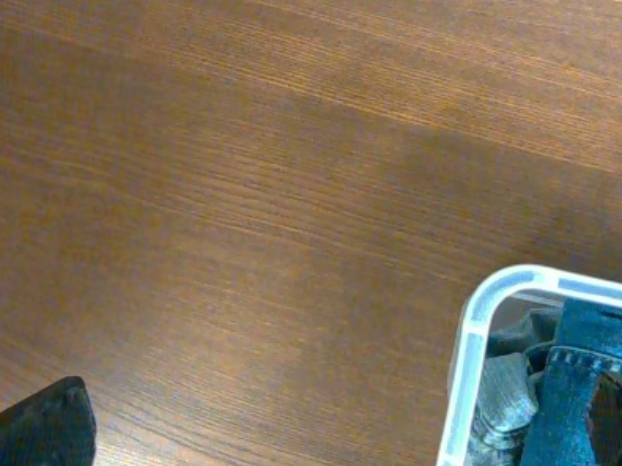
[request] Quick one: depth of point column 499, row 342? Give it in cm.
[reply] 28.2 centimetres
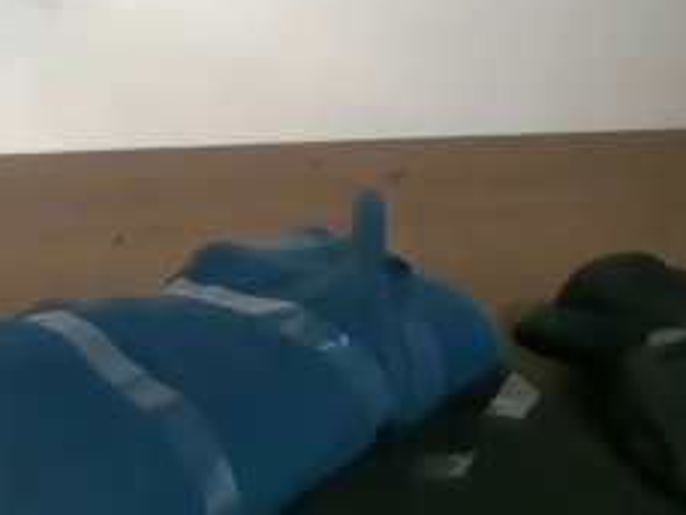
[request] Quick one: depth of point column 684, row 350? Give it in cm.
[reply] 34.1 centimetres
